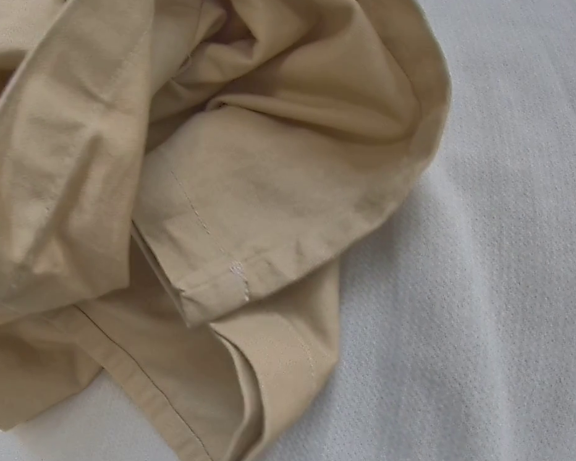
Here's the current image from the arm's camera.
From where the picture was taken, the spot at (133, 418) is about 10.2 centimeters away.
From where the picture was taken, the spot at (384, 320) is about 9.8 centimeters away.
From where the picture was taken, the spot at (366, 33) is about 9.1 centimeters away.
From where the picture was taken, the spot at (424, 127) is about 9.9 centimeters away.
